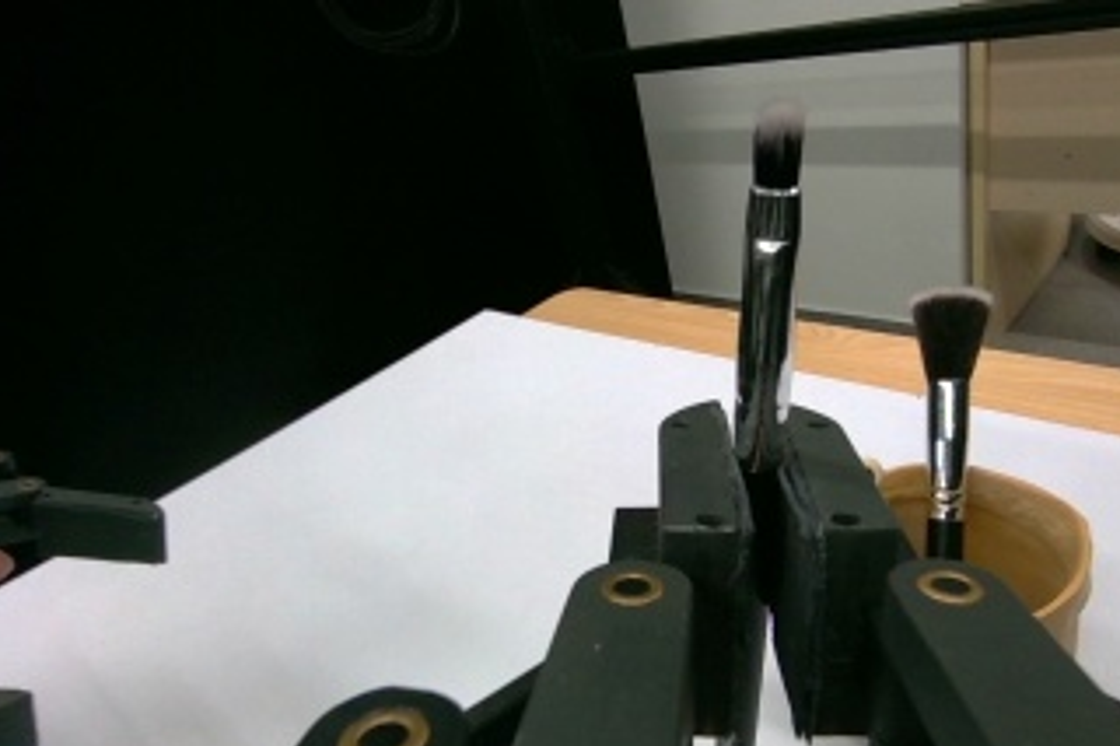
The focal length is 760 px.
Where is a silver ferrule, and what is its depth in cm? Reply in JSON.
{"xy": [775, 211], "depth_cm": 8.3}
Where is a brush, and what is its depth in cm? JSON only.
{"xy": [950, 309], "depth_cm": 24.3}
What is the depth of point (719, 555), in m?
0.079
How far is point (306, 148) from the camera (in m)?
1.167
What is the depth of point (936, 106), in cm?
134.1
